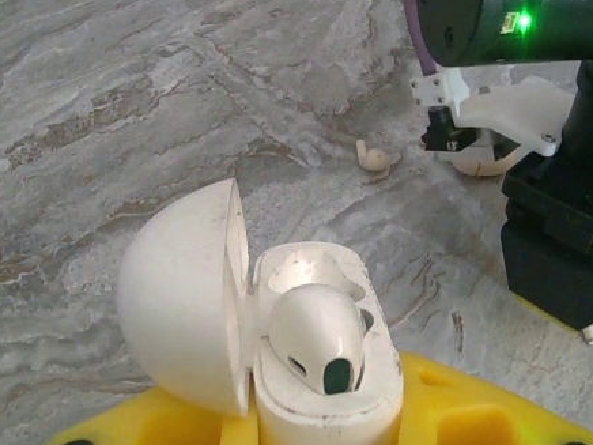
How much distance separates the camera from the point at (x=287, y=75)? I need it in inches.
~16.6 in
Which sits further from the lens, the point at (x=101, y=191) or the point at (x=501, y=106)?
the point at (x=101, y=191)
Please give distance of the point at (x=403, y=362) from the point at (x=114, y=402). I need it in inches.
~8.7 in
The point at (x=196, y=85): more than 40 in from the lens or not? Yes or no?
no
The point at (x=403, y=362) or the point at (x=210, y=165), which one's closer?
the point at (x=403, y=362)
